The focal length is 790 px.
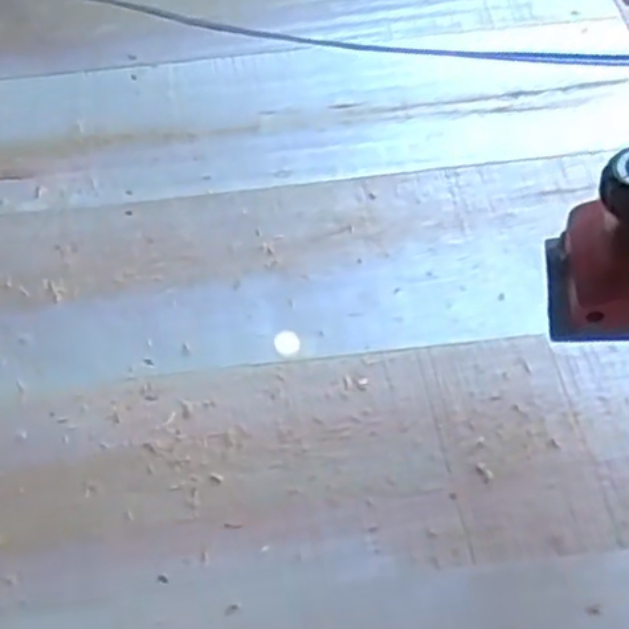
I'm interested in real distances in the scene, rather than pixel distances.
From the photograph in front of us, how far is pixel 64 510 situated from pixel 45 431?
0.060 m

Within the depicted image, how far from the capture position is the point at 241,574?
512 millimetres

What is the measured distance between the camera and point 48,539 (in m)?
0.510

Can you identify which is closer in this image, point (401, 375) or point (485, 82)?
point (401, 375)

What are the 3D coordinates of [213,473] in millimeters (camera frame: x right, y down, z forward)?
(-71, 108, 544)

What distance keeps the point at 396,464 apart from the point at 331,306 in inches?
5.02

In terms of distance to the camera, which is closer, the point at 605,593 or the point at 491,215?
the point at 605,593

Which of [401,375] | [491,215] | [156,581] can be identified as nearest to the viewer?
[156,581]

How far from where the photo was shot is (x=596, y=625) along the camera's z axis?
51.9 cm

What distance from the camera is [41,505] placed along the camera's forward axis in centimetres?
52.0

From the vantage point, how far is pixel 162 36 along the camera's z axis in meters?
0.733

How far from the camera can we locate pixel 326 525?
533mm

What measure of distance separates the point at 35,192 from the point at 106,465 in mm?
253

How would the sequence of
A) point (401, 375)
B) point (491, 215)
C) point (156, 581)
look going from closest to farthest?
point (156, 581) → point (401, 375) → point (491, 215)

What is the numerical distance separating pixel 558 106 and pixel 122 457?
484 millimetres

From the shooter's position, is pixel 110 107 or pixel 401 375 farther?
pixel 110 107

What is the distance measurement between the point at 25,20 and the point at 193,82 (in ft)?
0.582

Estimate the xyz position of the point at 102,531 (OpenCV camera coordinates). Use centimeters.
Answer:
(-14.1, 14.3, 51.6)

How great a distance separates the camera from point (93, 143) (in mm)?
666

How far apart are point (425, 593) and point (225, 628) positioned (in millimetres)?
127

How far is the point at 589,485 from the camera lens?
1.841ft

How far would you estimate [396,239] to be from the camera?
646 mm

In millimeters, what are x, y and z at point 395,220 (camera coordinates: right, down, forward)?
(63, -77, 657)
